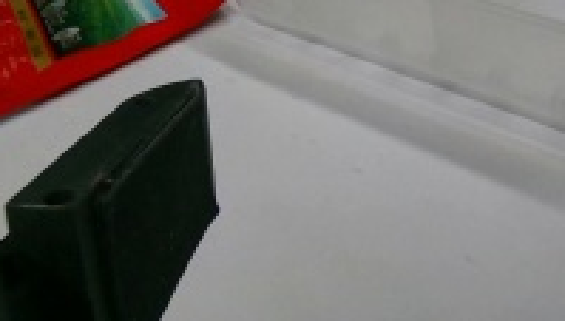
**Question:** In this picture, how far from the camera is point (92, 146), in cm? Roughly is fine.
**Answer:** 8 centimeters

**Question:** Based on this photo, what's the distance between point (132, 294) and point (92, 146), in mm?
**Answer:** 18 millimeters

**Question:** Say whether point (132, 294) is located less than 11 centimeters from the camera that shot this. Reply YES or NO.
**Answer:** YES

